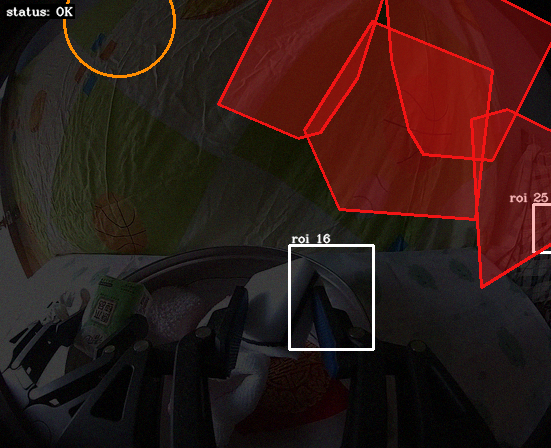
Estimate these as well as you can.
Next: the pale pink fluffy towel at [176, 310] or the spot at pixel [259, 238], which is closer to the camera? The pale pink fluffy towel at [176, 310].
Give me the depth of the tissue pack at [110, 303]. 0.113 meters.
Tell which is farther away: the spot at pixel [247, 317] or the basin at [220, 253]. The basin at [220, 253].
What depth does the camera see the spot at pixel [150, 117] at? 0.232 meters.
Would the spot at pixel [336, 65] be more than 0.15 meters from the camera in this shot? Yes.
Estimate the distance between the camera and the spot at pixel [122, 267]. 0.341 meters.
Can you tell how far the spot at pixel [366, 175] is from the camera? 0.284 meters.
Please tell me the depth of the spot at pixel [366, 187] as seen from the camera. 0.292 meters.
